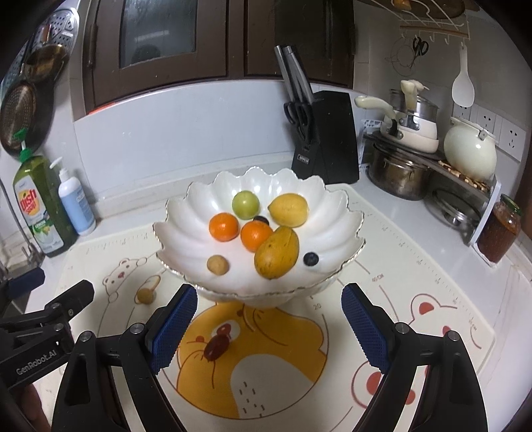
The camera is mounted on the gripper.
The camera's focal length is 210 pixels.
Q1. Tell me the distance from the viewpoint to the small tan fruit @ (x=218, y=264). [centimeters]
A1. 25.0 cm

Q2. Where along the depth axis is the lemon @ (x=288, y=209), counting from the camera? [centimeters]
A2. 31.0 cm

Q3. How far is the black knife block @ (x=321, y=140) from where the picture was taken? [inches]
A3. 15.2 in

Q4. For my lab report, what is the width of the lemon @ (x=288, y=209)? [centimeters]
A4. 6.1 cm

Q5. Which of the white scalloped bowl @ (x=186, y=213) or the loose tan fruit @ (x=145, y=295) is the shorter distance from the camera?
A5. the loose tan fruit

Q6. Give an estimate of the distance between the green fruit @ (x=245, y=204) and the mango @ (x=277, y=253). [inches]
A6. 5.1 in

